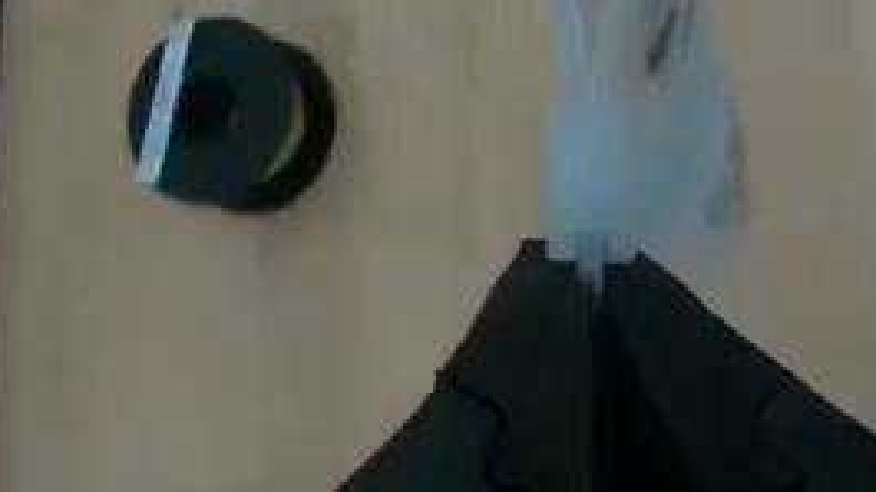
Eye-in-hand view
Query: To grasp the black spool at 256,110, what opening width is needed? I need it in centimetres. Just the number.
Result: 7.2
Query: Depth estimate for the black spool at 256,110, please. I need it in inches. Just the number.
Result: 14.4
